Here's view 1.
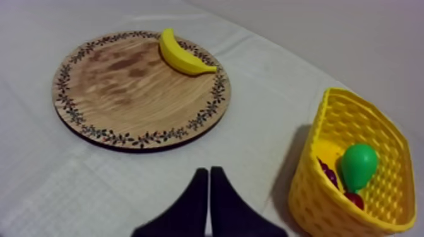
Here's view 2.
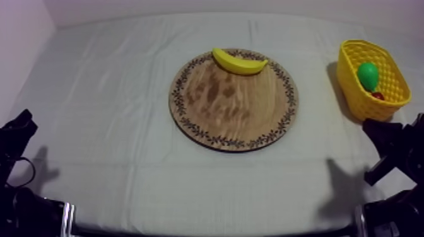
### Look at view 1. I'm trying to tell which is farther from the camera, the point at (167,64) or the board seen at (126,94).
the point at (167,64)

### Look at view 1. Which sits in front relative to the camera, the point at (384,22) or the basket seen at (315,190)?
the basket seen at (315,190)

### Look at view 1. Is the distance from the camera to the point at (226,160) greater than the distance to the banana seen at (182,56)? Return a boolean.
false

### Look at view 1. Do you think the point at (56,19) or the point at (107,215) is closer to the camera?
the point at (107,215)

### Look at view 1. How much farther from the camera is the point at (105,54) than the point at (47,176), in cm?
around 17.8 centimetres

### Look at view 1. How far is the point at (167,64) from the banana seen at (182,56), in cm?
around 4.0 centimetres

